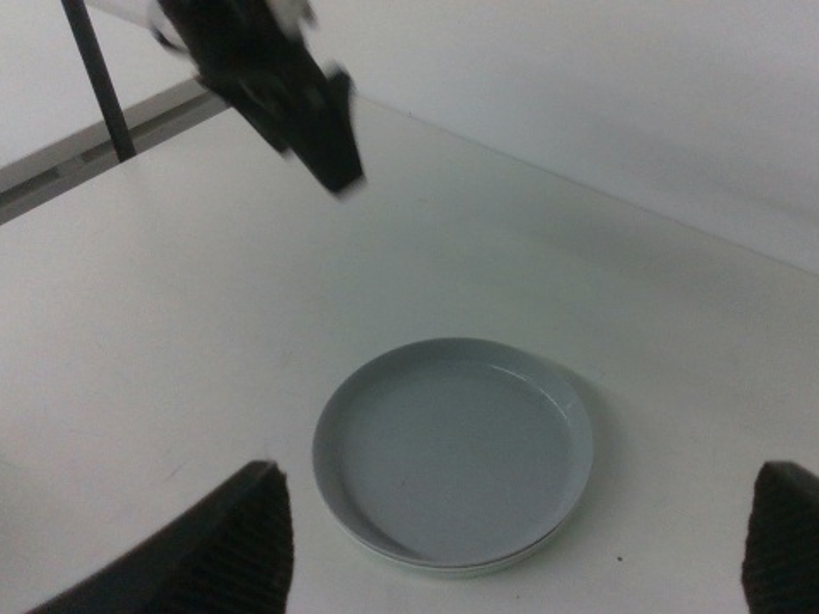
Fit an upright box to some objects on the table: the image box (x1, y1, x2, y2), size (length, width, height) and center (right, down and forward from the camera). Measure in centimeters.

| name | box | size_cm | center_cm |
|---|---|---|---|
| gray round plate | [314, 339, 592, 571] | [17.6, 17.6, 1.6] | [3.0, 9.3, 52.7] |

